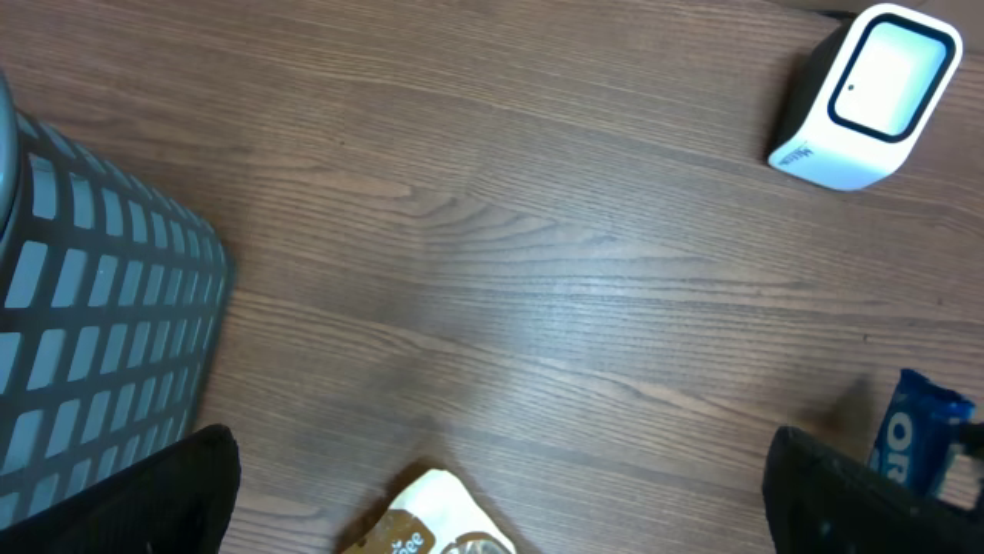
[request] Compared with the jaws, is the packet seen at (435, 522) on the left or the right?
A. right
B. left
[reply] B
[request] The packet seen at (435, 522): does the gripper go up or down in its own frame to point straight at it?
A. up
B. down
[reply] B
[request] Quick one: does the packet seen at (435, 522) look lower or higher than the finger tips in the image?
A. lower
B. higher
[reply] A
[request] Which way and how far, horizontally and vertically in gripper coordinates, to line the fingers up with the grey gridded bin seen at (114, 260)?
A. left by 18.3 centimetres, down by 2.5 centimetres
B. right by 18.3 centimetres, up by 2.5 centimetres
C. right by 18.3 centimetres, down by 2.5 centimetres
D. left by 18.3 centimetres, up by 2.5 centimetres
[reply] A
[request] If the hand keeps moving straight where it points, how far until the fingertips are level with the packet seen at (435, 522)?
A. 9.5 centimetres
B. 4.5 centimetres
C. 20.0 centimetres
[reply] C
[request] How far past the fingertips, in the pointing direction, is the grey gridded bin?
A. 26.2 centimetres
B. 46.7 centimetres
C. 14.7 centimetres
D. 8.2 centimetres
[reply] C
